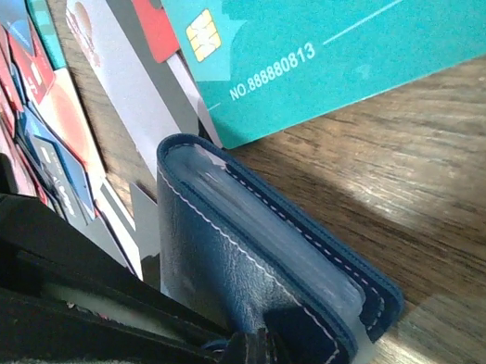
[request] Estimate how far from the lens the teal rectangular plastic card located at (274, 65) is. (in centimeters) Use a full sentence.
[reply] The teal rectangular plastic card located at (274, 65) sits 7.5 cm from the camera.
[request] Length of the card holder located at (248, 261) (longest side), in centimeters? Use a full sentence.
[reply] In the real world, the longest dimension of the card holder located at (248, 261) is about 6.8 cm.
